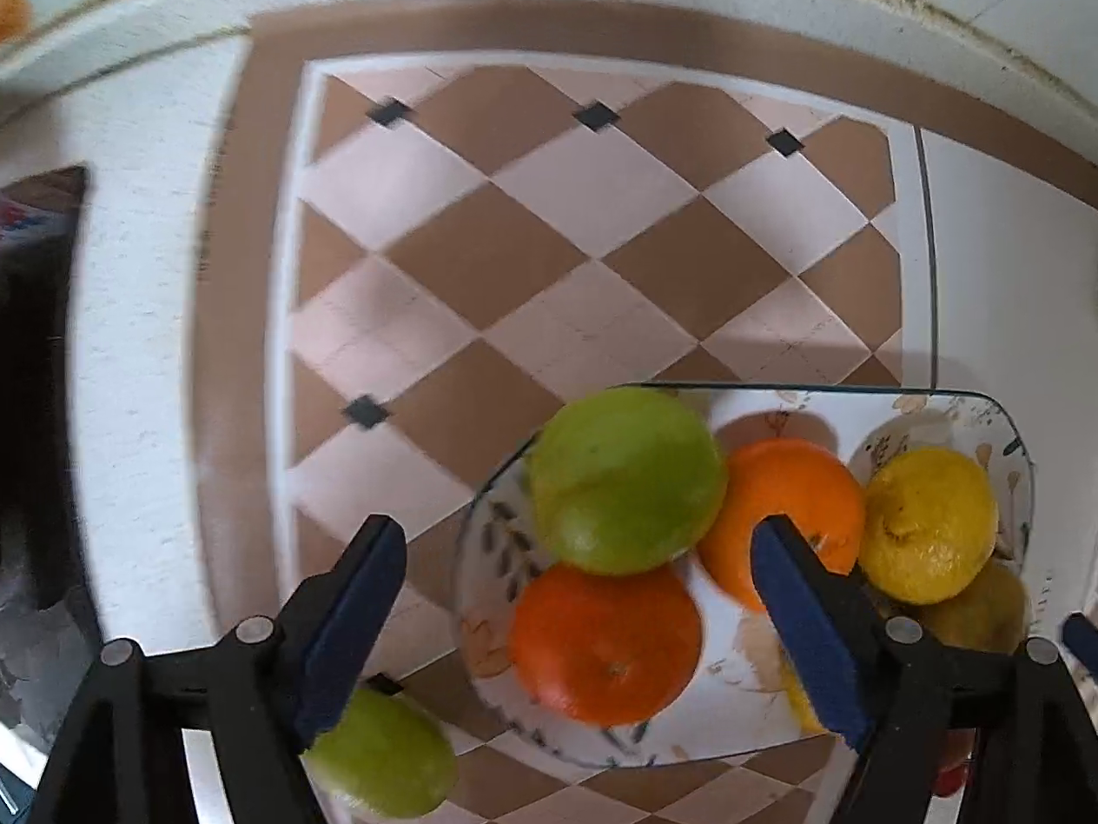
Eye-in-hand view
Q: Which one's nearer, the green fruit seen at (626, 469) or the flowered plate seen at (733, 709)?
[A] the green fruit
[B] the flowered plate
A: A
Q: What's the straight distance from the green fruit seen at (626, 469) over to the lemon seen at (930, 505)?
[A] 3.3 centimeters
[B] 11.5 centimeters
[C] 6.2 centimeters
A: B
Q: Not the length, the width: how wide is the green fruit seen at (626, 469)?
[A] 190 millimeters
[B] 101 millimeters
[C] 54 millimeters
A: C
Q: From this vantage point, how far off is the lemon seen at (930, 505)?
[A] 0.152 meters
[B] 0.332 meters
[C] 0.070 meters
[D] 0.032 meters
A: A
